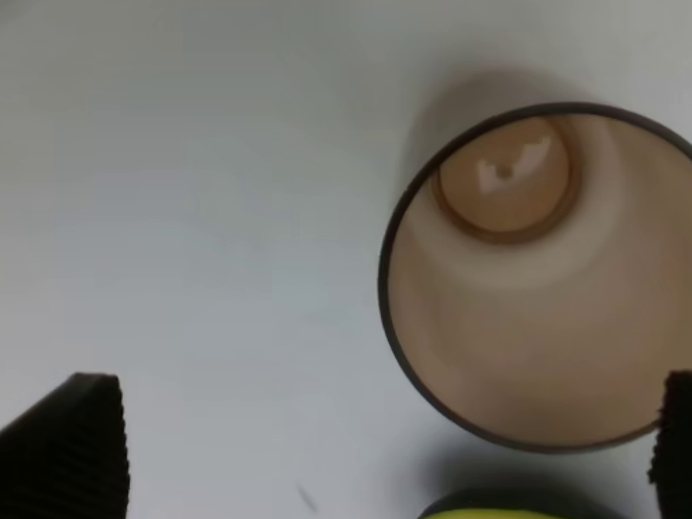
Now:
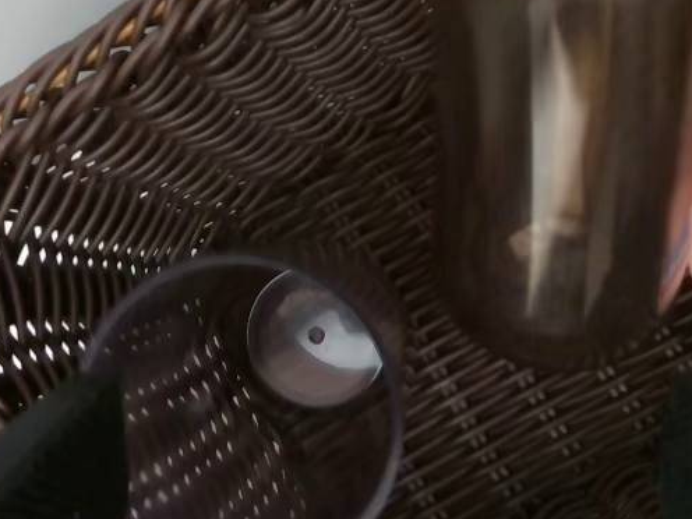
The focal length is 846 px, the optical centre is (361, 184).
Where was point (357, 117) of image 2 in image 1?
out of view
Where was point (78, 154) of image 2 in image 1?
out of view
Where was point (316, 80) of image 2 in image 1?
out of view
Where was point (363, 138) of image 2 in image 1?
out of view
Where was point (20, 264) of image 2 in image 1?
out of view
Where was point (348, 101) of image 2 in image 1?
out of view
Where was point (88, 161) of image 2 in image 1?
out of view
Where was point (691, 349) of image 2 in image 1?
out of view
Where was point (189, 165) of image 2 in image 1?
out of view
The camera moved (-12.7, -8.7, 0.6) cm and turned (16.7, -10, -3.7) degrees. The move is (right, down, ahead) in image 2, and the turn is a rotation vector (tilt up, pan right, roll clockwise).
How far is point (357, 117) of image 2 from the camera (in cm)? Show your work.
Same point in image 1: out of view, so can't triangulate
Depth ~ 26.3 cm
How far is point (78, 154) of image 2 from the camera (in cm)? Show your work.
Same point in image 1: out of view, so can't triangulate
Depth ~ 22.8 cm
